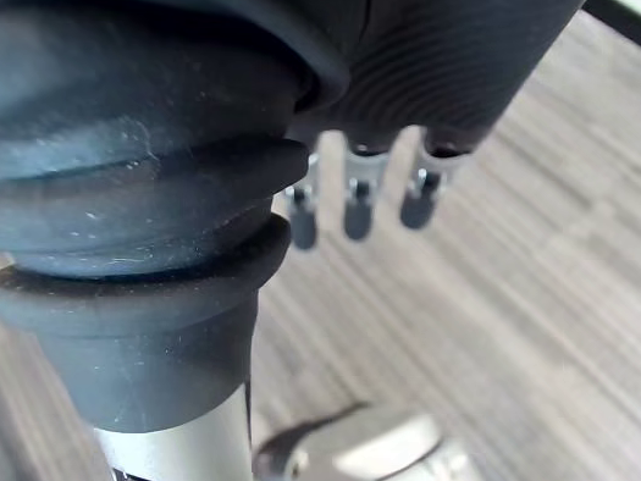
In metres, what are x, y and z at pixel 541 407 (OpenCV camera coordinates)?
(0.313, 0.236, 0.515)

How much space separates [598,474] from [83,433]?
700mm

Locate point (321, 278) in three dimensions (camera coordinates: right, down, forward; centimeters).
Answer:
(0.2, 6.2, 58.4)

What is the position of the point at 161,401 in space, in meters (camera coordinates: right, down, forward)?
(-0.026, 0.026, 0.060)

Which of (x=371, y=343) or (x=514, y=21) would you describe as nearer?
(x=514, y=21)

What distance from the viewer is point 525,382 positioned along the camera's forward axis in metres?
0.527

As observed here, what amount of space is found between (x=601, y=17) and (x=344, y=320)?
0.822 m

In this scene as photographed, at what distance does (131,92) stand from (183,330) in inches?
1.32

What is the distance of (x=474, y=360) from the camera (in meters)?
0.539

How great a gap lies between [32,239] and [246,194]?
2.7cm

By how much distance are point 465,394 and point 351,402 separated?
165 millimetres

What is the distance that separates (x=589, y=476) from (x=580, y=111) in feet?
2.026

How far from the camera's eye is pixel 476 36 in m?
0.075

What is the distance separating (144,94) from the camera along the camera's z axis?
42mm

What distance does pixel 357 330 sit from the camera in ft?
1.818

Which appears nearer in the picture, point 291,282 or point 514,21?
point 514,21

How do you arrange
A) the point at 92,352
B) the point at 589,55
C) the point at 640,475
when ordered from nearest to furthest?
the point at 92,352 → the point at 640,475 → the point at 589,55

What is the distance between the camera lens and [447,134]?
0.114 metres

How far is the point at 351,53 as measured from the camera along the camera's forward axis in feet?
0.234

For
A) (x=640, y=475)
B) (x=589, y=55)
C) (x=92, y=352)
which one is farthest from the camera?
(x=589, y=55)

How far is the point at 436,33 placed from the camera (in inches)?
2.92

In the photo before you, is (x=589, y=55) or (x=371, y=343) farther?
(x=589, y=55)

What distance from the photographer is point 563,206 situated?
632 mm
